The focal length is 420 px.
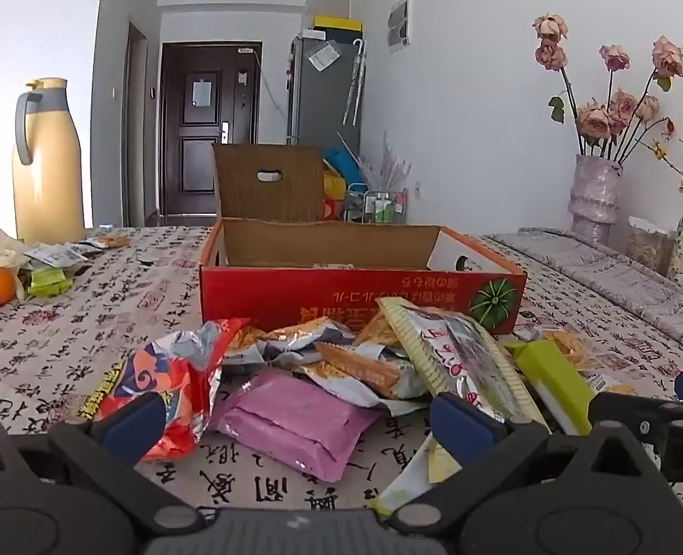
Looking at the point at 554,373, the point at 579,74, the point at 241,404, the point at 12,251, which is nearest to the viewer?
the point at 241,404

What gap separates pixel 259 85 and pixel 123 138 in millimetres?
1873

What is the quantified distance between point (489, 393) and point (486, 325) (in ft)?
0.64

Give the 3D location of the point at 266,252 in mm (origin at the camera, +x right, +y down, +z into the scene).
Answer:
(-103, -35, 567)

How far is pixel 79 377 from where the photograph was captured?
271 mm

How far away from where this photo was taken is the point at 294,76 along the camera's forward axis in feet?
9.69

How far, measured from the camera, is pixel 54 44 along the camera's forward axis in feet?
6.50

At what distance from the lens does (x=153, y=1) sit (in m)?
3.39

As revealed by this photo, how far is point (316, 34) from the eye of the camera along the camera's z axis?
2857 mm

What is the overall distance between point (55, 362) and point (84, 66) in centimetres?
276.3

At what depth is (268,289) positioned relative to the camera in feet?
1.15

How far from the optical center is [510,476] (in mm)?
69

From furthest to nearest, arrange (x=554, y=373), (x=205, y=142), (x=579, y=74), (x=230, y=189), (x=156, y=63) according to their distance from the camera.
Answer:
(x=205, y=142)
(x=156, y=63)
(x=230, y=189)
(x=579, y=74)
(x=554, y=373)

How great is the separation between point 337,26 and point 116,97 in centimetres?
187.8

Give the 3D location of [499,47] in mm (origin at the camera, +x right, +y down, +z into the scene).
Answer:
(617, -869, 1323)

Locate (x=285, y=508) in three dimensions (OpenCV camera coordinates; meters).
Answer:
(-0.026, 0.119, 0.190)

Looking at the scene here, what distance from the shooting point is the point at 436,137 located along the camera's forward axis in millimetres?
1924

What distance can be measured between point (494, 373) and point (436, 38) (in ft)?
6.68

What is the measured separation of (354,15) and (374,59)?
0.86 metres

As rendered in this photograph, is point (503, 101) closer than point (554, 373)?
No

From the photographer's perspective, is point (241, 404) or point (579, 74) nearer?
point (241, 404)

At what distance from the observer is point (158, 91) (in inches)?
162.43

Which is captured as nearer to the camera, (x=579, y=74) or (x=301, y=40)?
(x=579, y=74)
